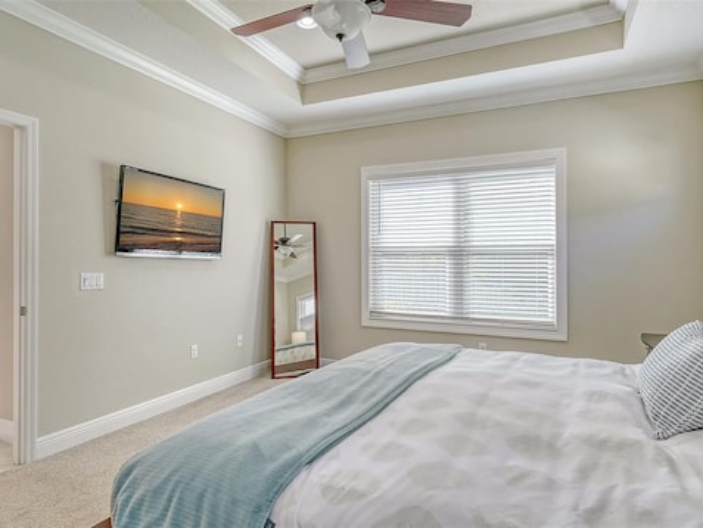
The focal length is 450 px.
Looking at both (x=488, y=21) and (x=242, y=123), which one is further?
(x=242, y=123)

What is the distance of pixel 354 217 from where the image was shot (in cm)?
491

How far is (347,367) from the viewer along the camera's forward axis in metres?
2.18

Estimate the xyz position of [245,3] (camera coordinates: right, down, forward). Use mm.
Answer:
(-743, -1824, 3167)

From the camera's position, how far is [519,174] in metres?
4.22

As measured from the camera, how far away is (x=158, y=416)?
11.8 ft

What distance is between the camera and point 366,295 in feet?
15.9

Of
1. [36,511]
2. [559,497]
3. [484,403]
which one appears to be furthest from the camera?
[36,511]

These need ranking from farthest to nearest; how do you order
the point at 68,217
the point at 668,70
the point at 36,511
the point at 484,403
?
1. the point at 668,70
2. the point at 68,217
3. the point at 36,511
4. the point at 484,403

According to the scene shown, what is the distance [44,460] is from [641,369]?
3334mm

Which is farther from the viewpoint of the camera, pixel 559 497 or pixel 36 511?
pixel 36 511

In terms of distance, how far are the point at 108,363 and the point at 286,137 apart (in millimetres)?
3074

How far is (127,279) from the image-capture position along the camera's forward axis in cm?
341

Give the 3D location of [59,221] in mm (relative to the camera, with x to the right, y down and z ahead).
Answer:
(-1900, -274, 2941)

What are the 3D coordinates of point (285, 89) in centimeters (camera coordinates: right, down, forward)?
(-61, -161, 416)

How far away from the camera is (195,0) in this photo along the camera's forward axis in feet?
10.1

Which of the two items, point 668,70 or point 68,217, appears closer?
point 68,217

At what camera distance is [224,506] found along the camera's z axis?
1.15m

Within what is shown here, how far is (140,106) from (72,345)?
1831 millimetres

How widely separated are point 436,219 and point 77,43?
3.30m

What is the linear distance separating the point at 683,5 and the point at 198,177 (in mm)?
3671

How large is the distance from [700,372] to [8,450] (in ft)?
12.4

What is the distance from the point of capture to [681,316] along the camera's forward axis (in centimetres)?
369
